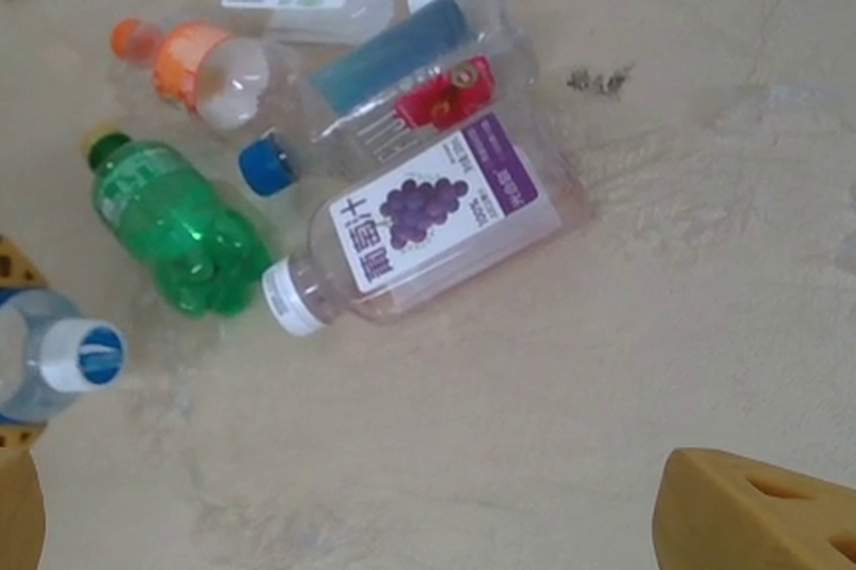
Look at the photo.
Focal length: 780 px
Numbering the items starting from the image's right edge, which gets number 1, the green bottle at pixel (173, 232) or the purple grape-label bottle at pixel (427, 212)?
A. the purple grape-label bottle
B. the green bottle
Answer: A. the purple grape-label bottle
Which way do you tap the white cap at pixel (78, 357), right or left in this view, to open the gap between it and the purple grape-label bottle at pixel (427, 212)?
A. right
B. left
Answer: B. left
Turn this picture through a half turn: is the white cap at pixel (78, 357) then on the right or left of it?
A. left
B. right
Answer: B. right
